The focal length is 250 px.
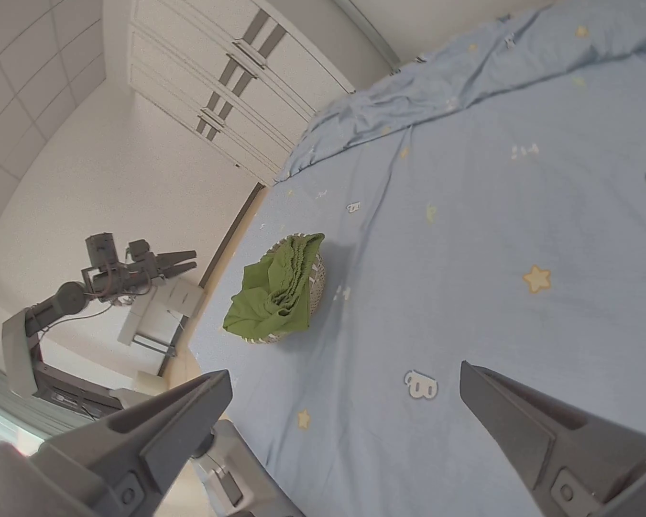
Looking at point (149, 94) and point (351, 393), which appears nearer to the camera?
point (351, 393)

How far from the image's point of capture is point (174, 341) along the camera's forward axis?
310.8 centimetres

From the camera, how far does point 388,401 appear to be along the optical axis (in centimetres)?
30.7

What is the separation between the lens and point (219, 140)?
2060mm

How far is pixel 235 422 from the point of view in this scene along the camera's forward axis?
0.519 m

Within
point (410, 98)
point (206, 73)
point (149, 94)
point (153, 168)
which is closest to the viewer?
point (410, 98)

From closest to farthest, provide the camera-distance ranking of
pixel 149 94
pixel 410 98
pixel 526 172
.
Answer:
pixel 526 172
pixel 410 98
pixel 149 94

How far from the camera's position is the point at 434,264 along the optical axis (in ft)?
1.200

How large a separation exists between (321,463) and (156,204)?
3.432m

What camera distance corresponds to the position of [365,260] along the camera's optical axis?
1.598 feet

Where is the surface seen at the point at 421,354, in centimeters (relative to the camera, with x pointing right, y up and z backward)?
(13.3, -13.1, -31.0)

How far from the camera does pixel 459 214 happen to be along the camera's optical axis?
0.372 m

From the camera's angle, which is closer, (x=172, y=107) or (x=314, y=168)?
(x=314, y=168)

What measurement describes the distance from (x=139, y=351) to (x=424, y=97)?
12.407ft

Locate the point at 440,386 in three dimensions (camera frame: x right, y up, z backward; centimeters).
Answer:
(14.4, -16.0, -26.8)

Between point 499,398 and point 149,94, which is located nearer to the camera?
point 499,398

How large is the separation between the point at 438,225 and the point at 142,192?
3.491m

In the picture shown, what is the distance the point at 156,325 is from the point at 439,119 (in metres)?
3.647

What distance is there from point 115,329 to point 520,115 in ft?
12.235

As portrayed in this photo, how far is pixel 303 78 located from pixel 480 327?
1.468 meters

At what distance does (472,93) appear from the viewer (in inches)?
18.00

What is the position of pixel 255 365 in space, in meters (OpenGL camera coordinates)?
(-0.172, -0.267, -0.585)

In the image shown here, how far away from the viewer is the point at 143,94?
1.747 metres
